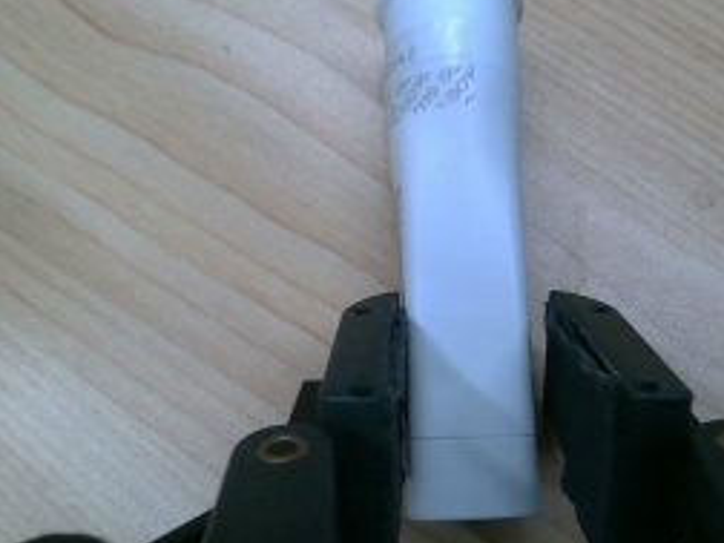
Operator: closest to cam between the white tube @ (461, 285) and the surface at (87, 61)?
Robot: white tube @ (461, 285)
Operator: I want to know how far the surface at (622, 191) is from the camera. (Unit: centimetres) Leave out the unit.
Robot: 11.9
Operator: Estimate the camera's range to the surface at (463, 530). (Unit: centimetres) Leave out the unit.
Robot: 10.5
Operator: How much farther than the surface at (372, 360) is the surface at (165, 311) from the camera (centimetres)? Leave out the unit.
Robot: 4.4
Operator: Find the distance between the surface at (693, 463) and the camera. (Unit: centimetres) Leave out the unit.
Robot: 6.1
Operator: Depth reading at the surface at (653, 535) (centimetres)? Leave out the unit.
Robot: 6.9
